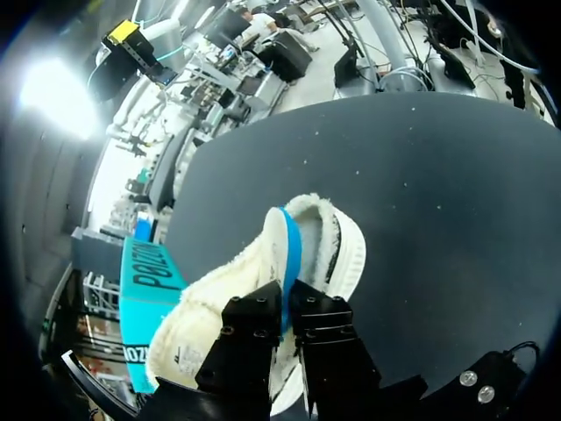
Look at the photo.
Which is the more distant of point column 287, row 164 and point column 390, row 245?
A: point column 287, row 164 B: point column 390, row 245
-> A
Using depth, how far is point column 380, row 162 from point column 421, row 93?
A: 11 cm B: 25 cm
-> A
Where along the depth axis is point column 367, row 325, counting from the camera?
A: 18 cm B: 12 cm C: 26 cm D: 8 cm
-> B
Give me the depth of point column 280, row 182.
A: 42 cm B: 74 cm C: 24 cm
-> C
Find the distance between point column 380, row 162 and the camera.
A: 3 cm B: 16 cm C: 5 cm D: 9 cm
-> B
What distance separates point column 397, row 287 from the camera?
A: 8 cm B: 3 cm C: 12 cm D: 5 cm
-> C
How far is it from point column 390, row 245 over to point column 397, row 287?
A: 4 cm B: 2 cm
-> A
